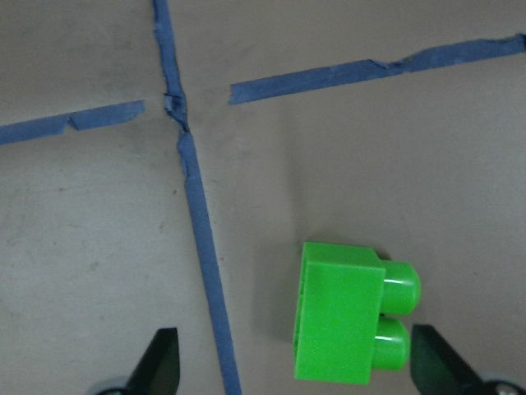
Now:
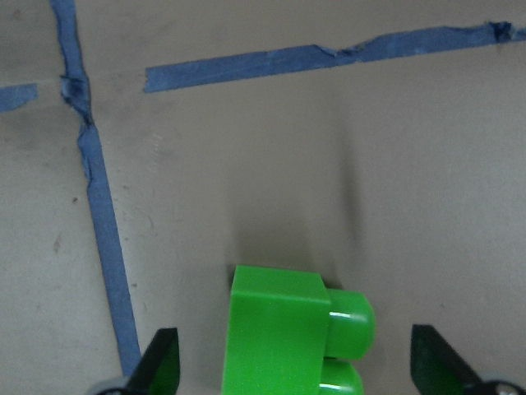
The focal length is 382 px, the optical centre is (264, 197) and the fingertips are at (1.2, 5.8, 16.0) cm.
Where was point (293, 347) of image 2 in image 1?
[355, 306]
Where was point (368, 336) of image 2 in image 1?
[414, 297]
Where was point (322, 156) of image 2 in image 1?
[375, 152]
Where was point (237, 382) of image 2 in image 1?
[311, 332]
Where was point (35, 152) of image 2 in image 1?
[143, 155]
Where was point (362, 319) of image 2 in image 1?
[409, 284]
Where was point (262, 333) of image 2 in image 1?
[330, 295]
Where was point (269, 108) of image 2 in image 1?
[331, 113]
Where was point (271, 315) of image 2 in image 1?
[338, 281]
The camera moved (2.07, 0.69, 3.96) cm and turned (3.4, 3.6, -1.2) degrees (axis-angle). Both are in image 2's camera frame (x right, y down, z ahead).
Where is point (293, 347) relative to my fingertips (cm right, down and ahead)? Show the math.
Match in image 1: (355, 306)
Lens distortion: small
Without the rotation = (355, 306) rotated by (-3.4, -3.6, 1.2) degrees = (329, 331)
Shift in x = 329 - 293 = 36 px
Pixels from centre = 329 - 264 = 65 px
Depth = (focal length * move right - pixels from centre * move ahead) / shift = (382 * 2.07 - 65 * 3.96) / 36 = (790.74 - 257.4) / 36 = 533.34 / 36 = 14.8 cm
Right of the camera = (x - centre x) * depth / focal length = (293 - 264) * 14.8 / 382 = 1.1 cm
Down from the camera = (y - centre y) * depth / focal length = (347 - 197) * 14.8 / 382 = 5.8 cm
Offset = (right, down, depth) - fingertips = (1.1, 5.8, 14.8) - (1.2, 5.8, 16.0) = (-0.1, 0.0, -1.2) cm
If I closed now, would that point be between the fingertips? yes
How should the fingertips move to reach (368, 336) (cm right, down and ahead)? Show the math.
Match in image 1: (414, 297)
Lens distortion: small
Without the rotation = (414, 297) rotated by (-3.4, -3.6, 1.2) degrees = (387, 322)
Shift in x = 387 - 368 = 19 px
Pixels from centre = 387 - 264 = 123 px
Depth = (focal length * move right - pixels from centre * move ahead) / shift = (382 * 2.07 - 123 * 3.96) / 19 = (790.74 - 487.08) / 19 = 303.66 / 19 = 16.0 cm
Right of the camera = (x - centre x) * depth / focal length = (368 - 264) * 16.0 / 382 = 4.4 cm
Down from the camera = (y - centre y) * depth / focal length = (336 - 197) * 16.0 / 382 = 5.8 cm
Offset = (right, down, depth) - fingertips = (4.4, 5.8, 16.0) - (1.2, 5.8, 16.0) = (3.2, 0.0, 0.0) cm
If I closed now, would that point be between the fingertips? maybe
